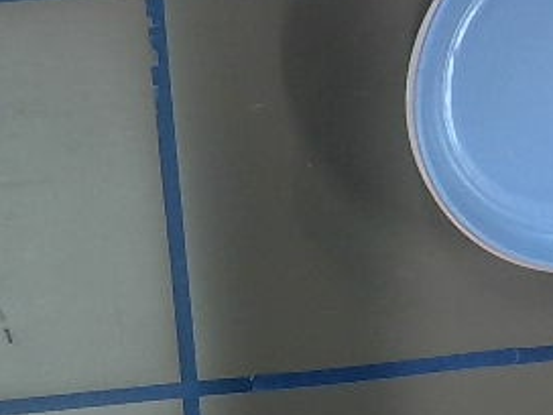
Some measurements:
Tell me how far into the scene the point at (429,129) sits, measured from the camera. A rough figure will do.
around 0.53 m
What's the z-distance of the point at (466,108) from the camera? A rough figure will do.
around 0.54 m
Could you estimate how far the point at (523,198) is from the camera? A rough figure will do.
around 0.55 m
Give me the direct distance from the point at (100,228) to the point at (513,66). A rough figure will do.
around 0.25 m
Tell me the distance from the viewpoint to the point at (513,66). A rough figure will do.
around 0.54 m
